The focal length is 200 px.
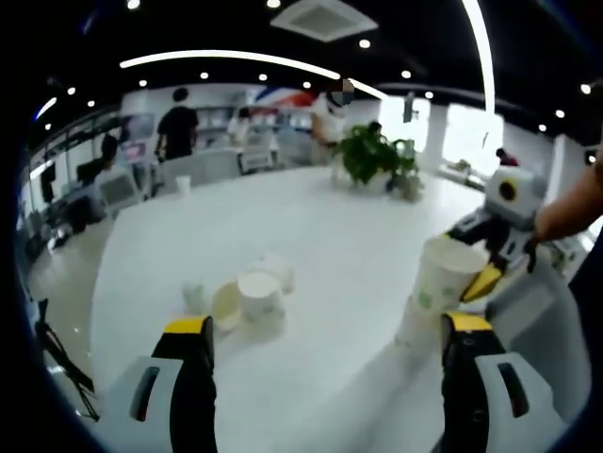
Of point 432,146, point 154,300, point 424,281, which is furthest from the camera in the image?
point 432,146

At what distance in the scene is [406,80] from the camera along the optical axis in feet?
13.374

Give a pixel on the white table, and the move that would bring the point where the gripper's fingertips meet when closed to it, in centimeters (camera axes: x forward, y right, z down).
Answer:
[329, 236], offset (44.4, 2.5, -3.8)

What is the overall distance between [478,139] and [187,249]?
6.258m

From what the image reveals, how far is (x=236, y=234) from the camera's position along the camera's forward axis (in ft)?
1.775

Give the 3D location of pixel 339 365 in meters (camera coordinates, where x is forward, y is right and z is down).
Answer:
(0.233, 0.025, 0.183)

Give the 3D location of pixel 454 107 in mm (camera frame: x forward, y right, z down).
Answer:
(3927, 3759, -3518)

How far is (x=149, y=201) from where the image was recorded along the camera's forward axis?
75.3cm

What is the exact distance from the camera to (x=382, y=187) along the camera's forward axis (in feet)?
3.339

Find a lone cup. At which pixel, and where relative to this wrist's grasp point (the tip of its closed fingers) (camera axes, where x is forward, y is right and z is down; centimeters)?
(184, 185), offset (68.3, -67.4, -28.0)

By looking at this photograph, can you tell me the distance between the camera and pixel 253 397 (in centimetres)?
17.7

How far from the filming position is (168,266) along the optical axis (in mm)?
381

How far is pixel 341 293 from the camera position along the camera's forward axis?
36.7cm

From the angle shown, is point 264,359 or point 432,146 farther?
point 432,146

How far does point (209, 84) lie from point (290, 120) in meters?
3.013

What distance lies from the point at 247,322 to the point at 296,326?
8.3cm

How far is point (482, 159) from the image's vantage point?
12.772ft

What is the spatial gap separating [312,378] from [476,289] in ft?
0.735

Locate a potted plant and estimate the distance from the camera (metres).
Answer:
(377, 157), 0.891 metres

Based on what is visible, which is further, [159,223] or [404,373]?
[159,223]
